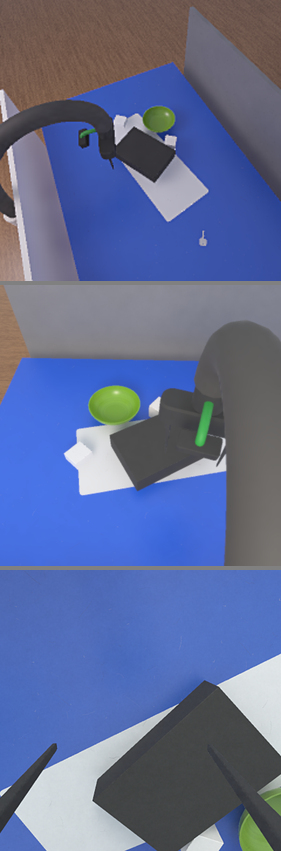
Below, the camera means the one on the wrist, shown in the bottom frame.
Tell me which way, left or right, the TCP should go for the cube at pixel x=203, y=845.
right
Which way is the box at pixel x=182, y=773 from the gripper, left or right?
right
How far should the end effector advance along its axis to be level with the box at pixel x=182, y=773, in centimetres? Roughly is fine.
13
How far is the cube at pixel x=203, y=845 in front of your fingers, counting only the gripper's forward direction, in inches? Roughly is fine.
5
